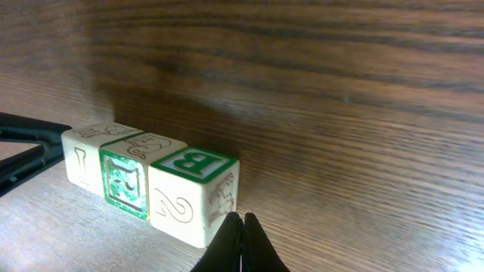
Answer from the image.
**Question:** What move do the gripper fingers need, in their own frame, to reach the green-bordered cube located at 193,176, in cm? Count right and up and forward as positive.
**Answer:** [-1.8, 1.6, 1.0]

**Question:** Would a 2 cm advance of the TCP along its approach vector fall short of the pale cube located at 83,140? Write 1 for yes and 0 for no.
**Answer:** 1

**Question:** Whether the pale cube located at 83,140 is to the gripper's right. Write 1 for yes and 0 for no.
**Answer:** 0

